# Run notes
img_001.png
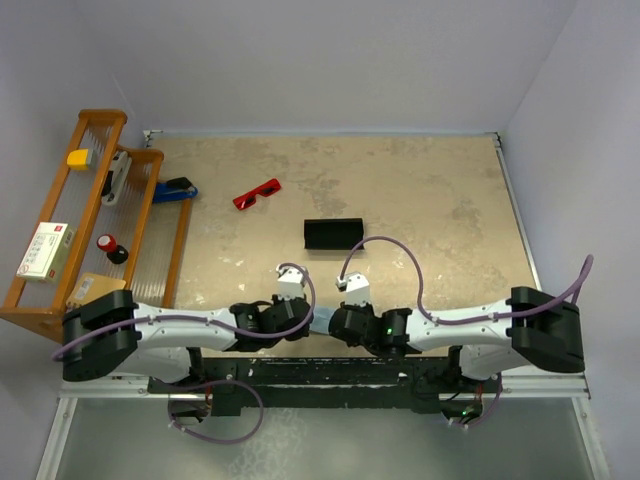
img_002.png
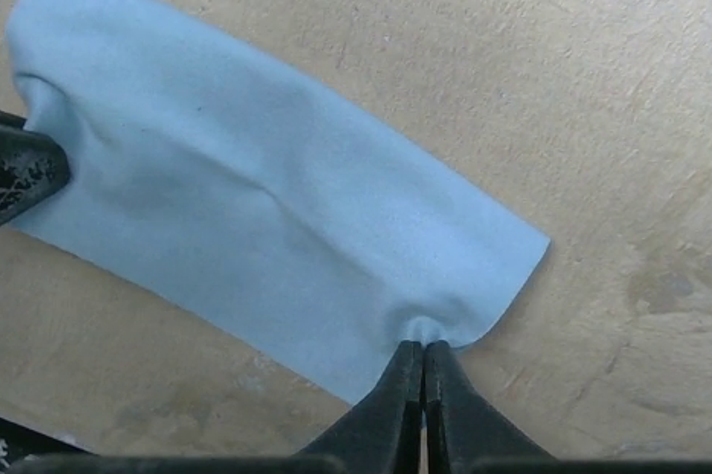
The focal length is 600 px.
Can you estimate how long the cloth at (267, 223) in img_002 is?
Around 5 in
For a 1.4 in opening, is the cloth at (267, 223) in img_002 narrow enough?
No
